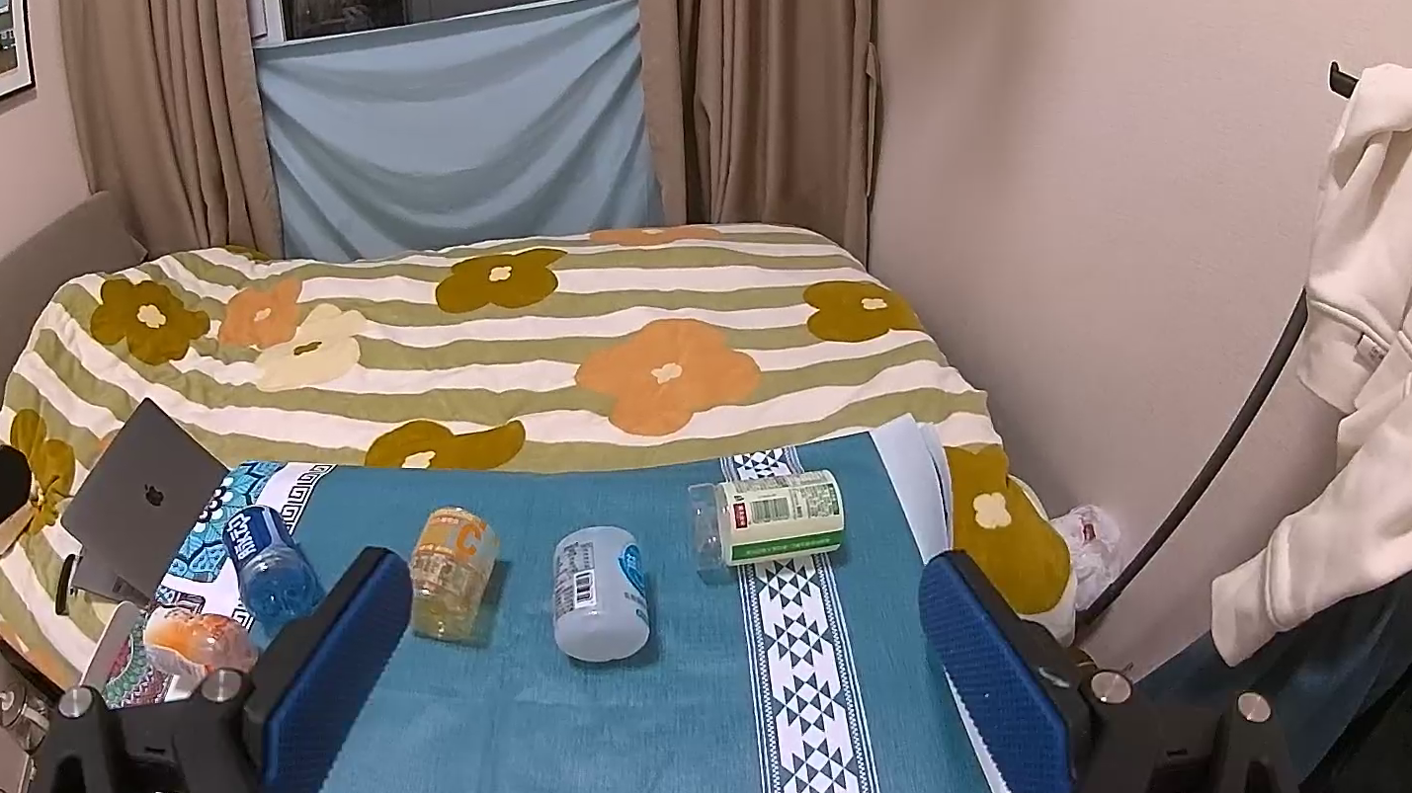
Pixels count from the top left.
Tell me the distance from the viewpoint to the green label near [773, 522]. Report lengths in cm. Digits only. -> 41.0
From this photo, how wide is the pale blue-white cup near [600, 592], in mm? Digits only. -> 60
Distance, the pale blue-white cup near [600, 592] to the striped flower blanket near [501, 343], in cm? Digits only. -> 74.5
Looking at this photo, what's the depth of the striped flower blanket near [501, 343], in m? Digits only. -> 1.036
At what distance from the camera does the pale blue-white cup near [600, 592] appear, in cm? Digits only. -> 35.9
